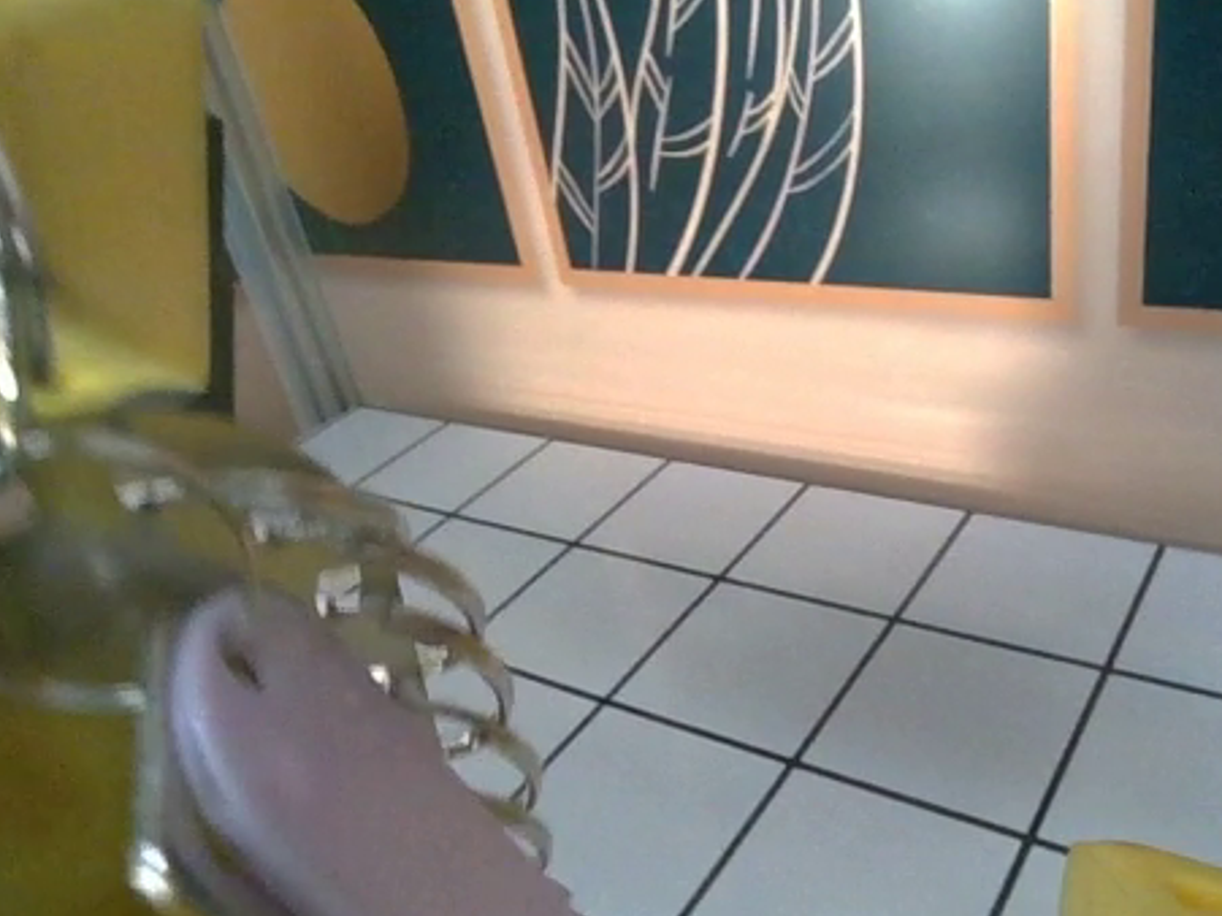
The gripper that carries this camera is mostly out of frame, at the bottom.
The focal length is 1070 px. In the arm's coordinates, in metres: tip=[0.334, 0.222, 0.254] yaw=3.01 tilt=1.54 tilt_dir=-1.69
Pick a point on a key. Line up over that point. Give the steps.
Key: at (377, 865)
Spot straight below the gripper: below the picture
Error right in the picture ≈ -0.023 m
Error up in the picture ≈ -0.014 m, ignoring height (the point only appears above the landing spot because of the viewpoint)
Picture right, in the arm's axes = (cos(yaw), sin(yaw)) = (cos(3.01), sin(3.01)) = (-0.991, 0.131)
Picture up, in the arm's axes = (-sin(yaw), cos(yaw)) = (-0.131, -0.991)
Move = error right × picture right + error up × picture up = -0.023 × (-0.991, 0.131) + (-0.014) × (-0.131, -0.991) = (0.025, 0.011) m
New position = tip + move = (0.334, 0.222) + (0.025, 0.011) = (0.359, 0.233) m
Distance to move = √(0.025² + 0.011²) = 0.027 m
Lined up to begin with (within 0.02 m)? 0.027 ≥ 0.02, so no
